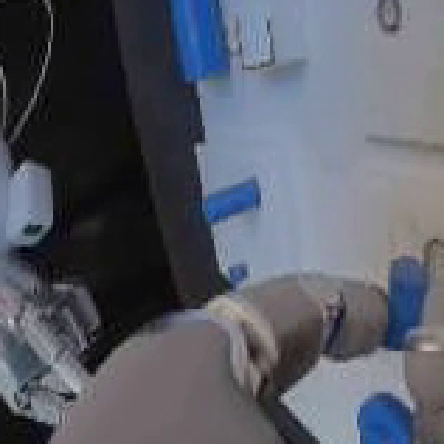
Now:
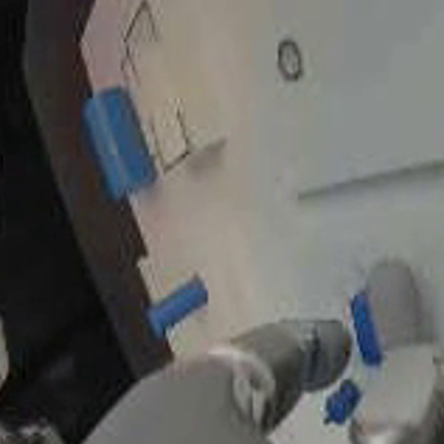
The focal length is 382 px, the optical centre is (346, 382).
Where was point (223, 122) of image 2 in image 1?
[311, 44]
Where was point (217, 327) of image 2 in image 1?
[268, 234]
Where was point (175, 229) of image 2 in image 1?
[240, 128]
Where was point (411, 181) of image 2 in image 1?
out of view
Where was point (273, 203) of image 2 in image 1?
[344, 136]
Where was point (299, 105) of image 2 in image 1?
[389, 55]
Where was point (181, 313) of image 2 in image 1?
[230, 210]
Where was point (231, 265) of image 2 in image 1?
[291, 179]
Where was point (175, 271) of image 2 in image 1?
[232, 167]
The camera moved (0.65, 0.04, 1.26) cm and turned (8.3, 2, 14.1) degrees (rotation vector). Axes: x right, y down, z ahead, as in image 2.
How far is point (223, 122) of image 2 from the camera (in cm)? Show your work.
Match in image 1: (311, 44)
Lens distortion: too large to triangulate
Estimated depth ≈ 16.1 cm
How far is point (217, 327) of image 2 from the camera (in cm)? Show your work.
Match in image 1: (268, 234)
Lens distortion: too large to triangulate
Estimated depth ≈ 24.1 cm
